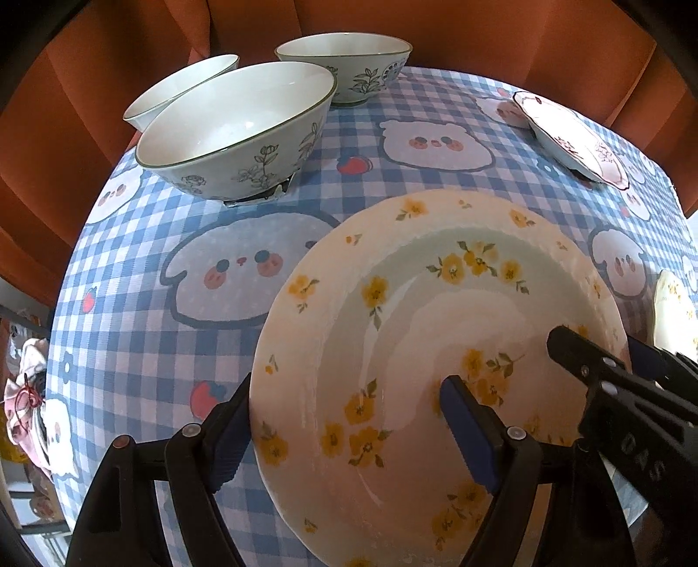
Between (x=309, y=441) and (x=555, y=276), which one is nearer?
(x=309, y=441)

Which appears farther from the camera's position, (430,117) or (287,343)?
(430,117)

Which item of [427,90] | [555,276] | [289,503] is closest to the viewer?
[289,503]

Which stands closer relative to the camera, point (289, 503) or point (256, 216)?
point (289, 503)

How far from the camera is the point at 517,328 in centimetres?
12.6

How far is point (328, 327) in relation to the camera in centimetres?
10.3

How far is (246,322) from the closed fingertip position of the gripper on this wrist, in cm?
6.3

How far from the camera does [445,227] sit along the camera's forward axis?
11.9 cm

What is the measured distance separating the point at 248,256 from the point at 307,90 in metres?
0.114

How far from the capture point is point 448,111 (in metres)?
0.218

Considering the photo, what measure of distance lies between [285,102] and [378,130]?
0.293 ft

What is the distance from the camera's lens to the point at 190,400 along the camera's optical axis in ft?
0.401

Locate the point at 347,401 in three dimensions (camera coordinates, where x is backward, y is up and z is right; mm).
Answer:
(-106, -40, -2)

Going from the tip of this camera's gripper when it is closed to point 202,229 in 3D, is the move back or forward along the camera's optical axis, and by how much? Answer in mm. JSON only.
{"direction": "forward", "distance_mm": 31}

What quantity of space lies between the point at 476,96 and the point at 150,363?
17.02 inches

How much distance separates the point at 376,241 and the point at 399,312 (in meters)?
0.035

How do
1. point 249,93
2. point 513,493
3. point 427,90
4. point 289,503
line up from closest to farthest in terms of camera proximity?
point 513,493, point 289,503, point 249,93, point 427,90

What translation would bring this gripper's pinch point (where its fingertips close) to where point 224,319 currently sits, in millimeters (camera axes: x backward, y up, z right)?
(-8, 27, -72)

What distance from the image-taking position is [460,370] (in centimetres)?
12.2

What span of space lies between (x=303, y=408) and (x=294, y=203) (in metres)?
0.131

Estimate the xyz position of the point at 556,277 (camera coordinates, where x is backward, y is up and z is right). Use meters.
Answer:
(-0.116, 0.015, 0.113)

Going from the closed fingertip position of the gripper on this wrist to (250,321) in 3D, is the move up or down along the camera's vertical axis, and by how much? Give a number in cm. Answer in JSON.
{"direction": "up", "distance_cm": 2.6}

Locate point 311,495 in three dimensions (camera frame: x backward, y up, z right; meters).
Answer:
(-0.080, -0.070, -0.015)

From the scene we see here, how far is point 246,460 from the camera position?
4.43 inches

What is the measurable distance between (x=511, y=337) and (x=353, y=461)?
10.1 cm

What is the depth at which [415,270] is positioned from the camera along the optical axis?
124 mm

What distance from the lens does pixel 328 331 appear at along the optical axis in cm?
10.3
